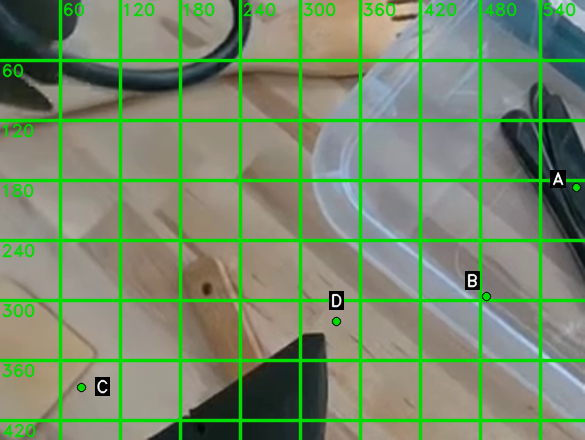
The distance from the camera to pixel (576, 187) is 33.8 cm.
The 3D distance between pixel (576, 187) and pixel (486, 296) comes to 8.3 cm.
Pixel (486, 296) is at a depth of 34.0 cm.
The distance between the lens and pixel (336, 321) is 35.5 cm.
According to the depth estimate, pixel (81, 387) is 37.5 cm from the camera.
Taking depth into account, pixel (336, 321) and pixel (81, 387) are 15.0 cm apart.
